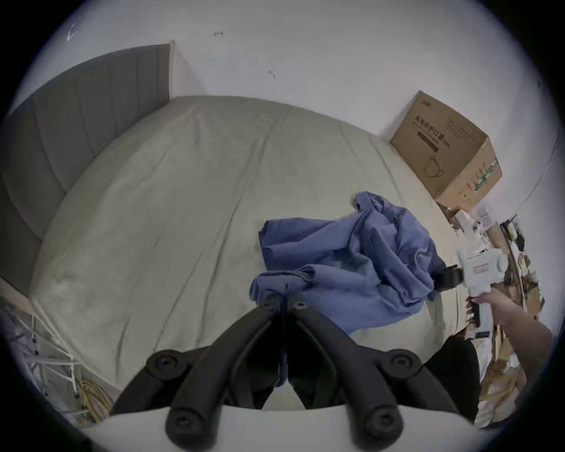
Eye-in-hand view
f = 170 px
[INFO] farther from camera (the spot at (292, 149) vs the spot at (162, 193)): the spot at (292, 149)
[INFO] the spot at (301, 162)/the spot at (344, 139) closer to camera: the spot at (301, 162)
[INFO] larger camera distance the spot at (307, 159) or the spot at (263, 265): the spot at (307, 159)
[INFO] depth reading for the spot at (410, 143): 80.1 centimetres
